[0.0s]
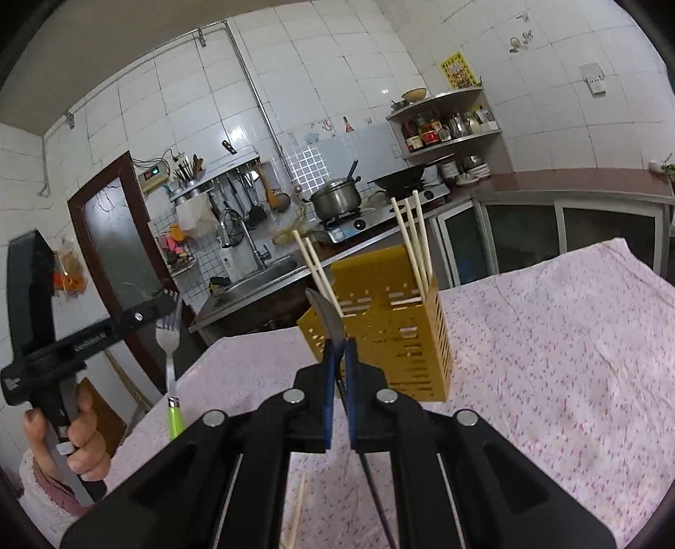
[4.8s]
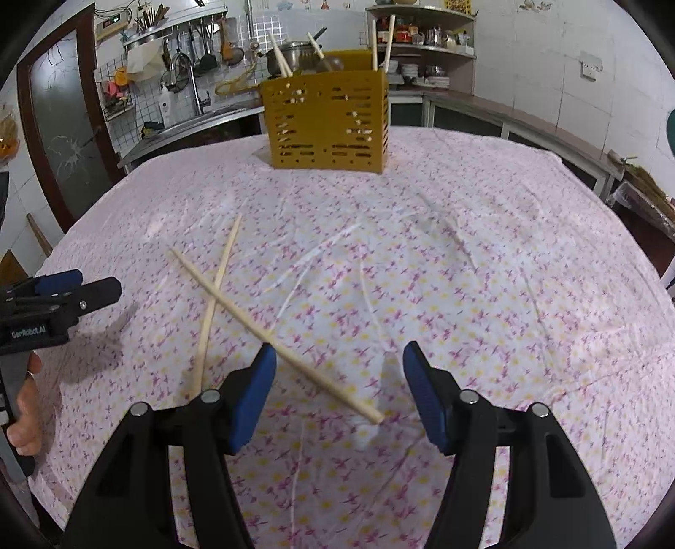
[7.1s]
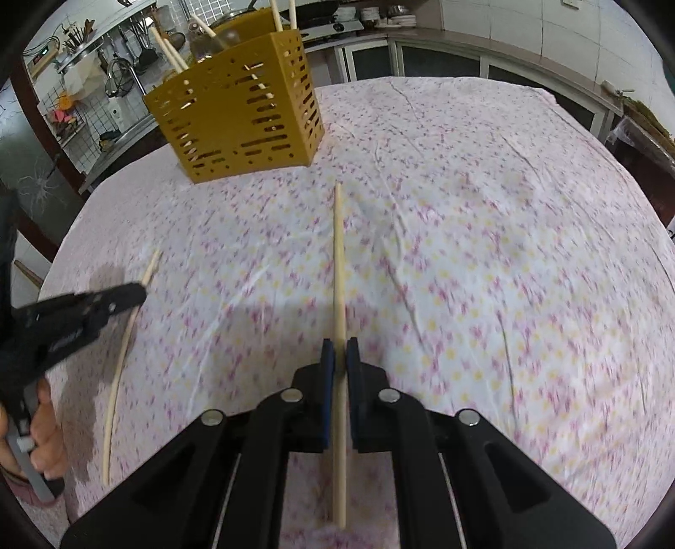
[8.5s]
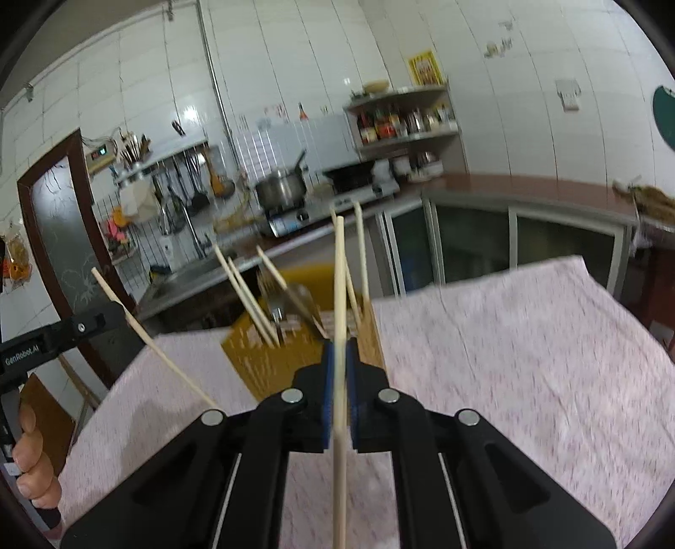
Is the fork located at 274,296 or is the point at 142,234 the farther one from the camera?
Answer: point at 142,234
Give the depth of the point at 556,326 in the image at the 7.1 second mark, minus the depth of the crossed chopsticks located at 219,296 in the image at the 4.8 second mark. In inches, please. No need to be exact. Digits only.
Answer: -3
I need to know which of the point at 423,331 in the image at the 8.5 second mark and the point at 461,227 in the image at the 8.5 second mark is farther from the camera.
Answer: point at 461,227 in the image at the 8.5 second mark
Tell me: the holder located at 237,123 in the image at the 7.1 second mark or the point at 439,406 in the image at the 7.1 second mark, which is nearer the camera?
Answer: point at 439,406 in the image at the 7.1 second mark
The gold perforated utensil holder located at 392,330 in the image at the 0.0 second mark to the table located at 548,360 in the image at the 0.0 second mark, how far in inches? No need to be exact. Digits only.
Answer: 8
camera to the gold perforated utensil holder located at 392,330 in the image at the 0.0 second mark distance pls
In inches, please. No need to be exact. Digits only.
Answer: 10
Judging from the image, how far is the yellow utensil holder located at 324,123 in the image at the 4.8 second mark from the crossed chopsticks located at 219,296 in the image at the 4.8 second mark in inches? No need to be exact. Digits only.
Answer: 9
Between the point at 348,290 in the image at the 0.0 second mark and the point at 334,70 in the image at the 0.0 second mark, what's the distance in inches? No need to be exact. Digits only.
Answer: 74
